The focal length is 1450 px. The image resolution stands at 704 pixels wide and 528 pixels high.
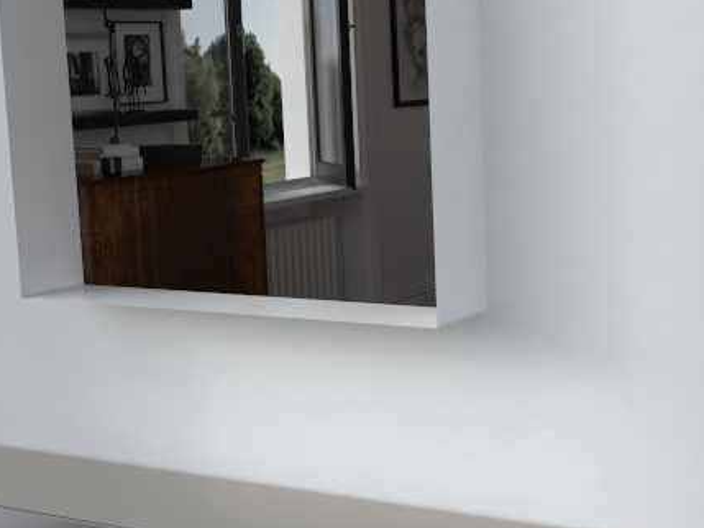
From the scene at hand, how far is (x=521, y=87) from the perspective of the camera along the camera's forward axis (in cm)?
419

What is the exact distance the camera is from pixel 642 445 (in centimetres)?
413

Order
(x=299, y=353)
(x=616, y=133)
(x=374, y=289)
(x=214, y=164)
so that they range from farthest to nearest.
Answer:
(x=374, y=289) > (x=214, y=164) > (x=299, y=353) > (x=616, y=133)

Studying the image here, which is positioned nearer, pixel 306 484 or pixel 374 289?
pixel 306 484

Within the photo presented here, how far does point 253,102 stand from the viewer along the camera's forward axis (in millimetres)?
13149

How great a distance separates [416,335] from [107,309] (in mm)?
1274

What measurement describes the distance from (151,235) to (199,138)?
1.61 meters

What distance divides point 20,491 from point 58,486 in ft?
0.67

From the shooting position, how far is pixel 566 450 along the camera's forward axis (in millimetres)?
4270

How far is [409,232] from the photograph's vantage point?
9.05m

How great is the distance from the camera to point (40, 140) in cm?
505

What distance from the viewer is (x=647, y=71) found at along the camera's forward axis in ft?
13.0

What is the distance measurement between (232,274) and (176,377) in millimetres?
1445

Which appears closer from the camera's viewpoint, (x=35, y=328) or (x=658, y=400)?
(x=658, y=400)

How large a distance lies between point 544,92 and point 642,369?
2.76 ft

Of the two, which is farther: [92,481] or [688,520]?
[92,481]

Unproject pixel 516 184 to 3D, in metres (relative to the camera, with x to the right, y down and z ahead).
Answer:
(0.48, -0.23, 4.24)

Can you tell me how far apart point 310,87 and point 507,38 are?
4.51 m

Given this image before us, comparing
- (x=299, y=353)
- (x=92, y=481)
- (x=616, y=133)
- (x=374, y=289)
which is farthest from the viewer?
(x=374, y=289)

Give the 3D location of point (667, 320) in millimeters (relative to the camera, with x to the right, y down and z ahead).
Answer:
(883, 159, 4034)

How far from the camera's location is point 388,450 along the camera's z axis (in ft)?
15.2

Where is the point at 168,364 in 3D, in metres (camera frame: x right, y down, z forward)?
(-0.64, 0.35, 5.09)

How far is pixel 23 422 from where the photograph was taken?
5529mm
